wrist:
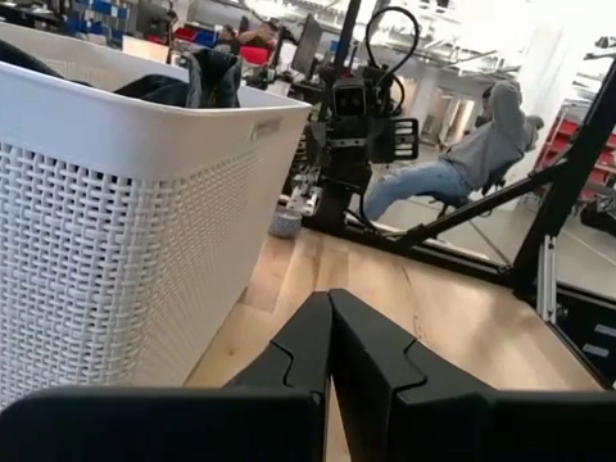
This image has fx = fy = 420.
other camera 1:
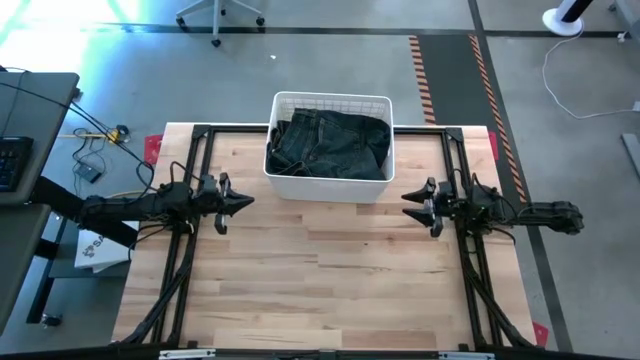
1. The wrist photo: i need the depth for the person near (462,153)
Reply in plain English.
Measured from the camera, the person near (462,153) is 75.9 centimeters away.
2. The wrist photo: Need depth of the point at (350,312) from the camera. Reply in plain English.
The depth of the point at (350,312) is 8.9 centimeters.
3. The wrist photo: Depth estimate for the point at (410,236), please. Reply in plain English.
From the lens, the point at (410,236) is about 78.0 centimeters away.
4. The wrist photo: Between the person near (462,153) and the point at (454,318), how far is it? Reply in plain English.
Between the point at (454,318) and the person near (462,153), the distance is 32.9 centimeters.
